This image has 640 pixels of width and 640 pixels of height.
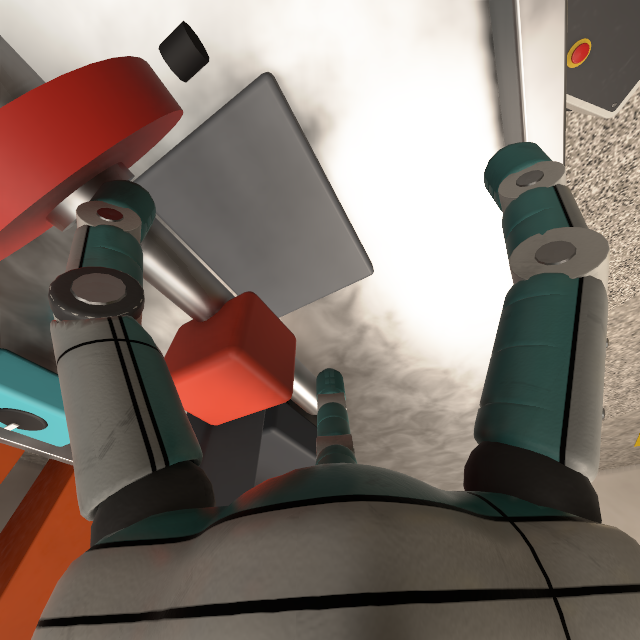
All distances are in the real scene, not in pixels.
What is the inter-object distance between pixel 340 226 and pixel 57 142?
20.1cm

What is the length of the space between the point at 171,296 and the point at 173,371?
0.117ft

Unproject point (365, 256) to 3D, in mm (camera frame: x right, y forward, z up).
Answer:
(44, 272, 61)

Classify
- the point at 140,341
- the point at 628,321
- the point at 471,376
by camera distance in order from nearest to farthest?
1. the point at 140,341
2. the point at 471,376
3. the point at 628,321

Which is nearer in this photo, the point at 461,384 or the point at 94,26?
the point at 94,26

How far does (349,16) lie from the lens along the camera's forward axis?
0.602 feet

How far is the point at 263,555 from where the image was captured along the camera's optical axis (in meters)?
0.03

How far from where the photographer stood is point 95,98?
0.07m

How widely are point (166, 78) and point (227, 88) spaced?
1.69 inches

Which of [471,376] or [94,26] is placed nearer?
[94,26]

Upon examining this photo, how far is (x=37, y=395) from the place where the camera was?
364mm

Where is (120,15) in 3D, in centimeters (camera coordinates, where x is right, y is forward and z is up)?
(-12.9, 18.2, 19.6)

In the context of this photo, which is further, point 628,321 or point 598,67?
point 628,321

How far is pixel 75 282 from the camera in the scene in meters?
0.06

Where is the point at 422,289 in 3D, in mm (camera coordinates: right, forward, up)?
(122, 335, 36)

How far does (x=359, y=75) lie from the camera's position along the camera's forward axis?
8.01 inches

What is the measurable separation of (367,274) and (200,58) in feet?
0.72

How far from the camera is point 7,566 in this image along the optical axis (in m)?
1.72

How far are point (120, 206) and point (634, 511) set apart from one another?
4645mm

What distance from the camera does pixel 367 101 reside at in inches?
8.41

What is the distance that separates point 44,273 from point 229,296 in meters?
0.31

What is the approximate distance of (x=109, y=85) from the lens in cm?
7.8

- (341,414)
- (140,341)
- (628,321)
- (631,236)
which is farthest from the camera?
(628,321)
